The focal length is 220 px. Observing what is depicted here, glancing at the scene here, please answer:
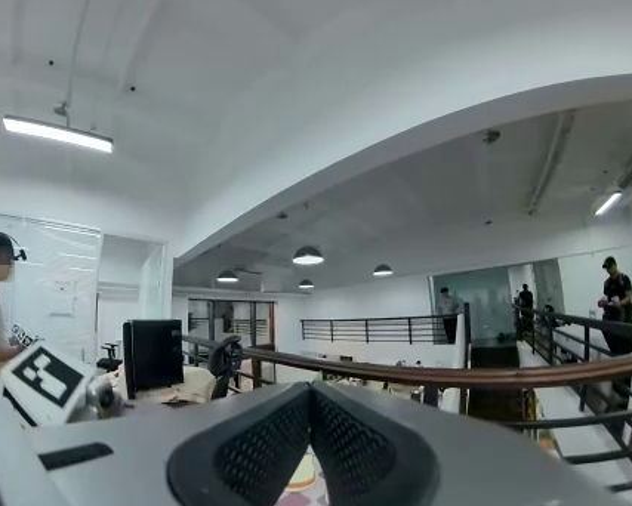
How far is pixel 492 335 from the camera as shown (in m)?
5.01

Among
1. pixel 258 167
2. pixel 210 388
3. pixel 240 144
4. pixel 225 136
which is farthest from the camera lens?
pixel 225 136

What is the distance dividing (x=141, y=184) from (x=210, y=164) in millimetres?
1233

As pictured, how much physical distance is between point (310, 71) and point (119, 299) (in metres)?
4.28

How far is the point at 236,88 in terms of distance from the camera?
7.347 ft

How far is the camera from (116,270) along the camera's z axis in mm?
2746

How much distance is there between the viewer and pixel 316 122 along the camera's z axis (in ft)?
5.04

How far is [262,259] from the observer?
7.12 m

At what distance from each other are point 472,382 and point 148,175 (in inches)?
169.96

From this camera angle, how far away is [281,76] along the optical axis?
197.8 cm

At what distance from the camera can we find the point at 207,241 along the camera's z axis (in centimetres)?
249.9

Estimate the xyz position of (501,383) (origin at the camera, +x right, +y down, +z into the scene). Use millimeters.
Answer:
(721, 484, 632)

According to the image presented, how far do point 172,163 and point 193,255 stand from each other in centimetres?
163.1

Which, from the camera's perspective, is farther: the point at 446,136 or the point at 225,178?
the point at 225,178

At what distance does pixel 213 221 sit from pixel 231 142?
0.98 metres

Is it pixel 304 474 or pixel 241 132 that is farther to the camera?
pixel 241 132

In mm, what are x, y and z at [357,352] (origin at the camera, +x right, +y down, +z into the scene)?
(1392, 3283, 6882)

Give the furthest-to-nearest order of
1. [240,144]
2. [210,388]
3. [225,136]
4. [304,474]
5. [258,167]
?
[225,136] → [240,144] → [258,167] → [210,388] → [304,474]

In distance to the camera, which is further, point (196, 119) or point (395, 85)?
point (196, 119)

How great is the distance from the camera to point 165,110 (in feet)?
7.46

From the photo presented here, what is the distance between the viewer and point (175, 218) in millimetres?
3197

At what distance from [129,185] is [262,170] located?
2.48 meters

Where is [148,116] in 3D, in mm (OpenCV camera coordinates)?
(-2115, -1819, 2264)
